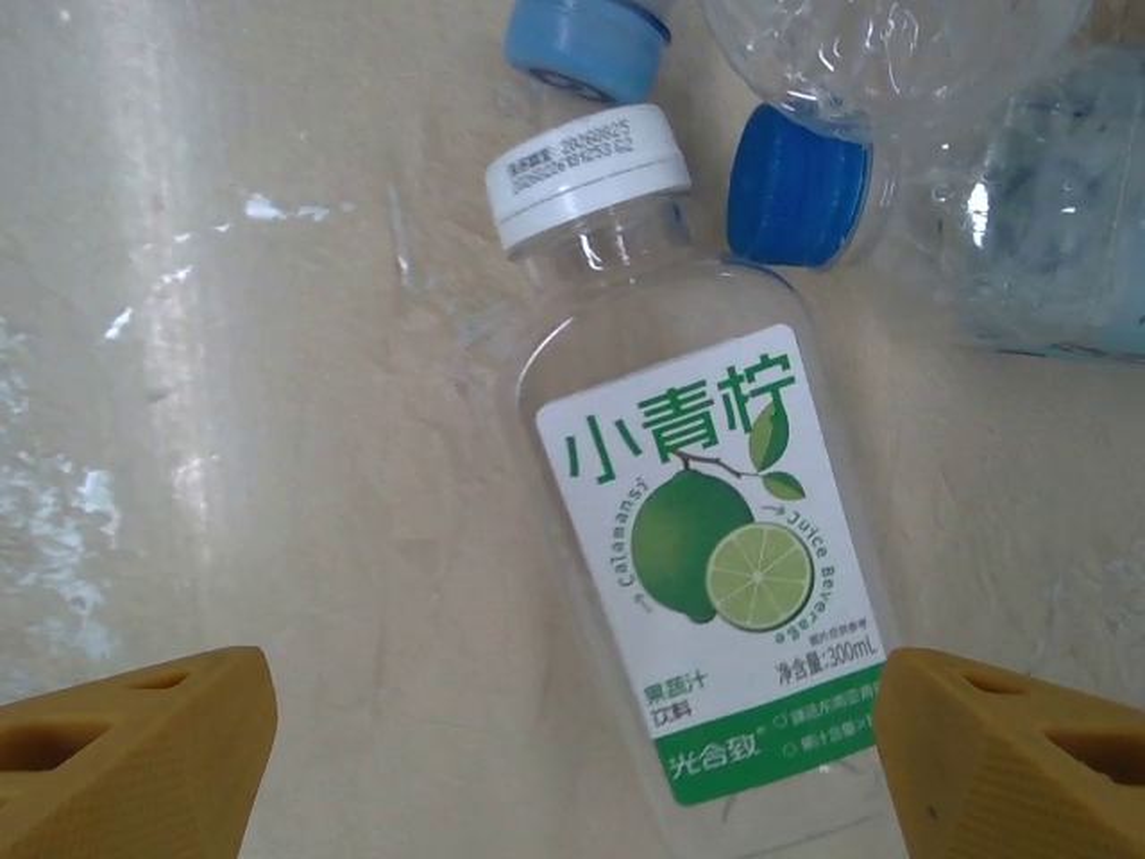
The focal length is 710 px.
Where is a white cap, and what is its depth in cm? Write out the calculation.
Position in the image: (605, 160)
Opposite edges: (490, 203), (675, 140)
Span in the image = sqrt((675 - 490)^2 + (203 - 140)^2) = 195 px
Real span: about 3.7 cm
Depth = focal length * real span / span in the image = 710 * 3.7 / 195 = 13.5 cm
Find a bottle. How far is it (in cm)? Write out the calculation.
Position in the image: (677, 428)
Opposite edges: (546, 522), (842, 436)
Span in the image = sqrt((842 - 546)^2 + (522 - 436)^2) = 308 px
Real span: about 6.2 cm
Depth = focal length * real span / span in the image = 710 * 6.2 / 308 = 14.3 cm
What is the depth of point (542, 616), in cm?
18.4
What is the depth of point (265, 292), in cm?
16.7
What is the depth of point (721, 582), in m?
0.142
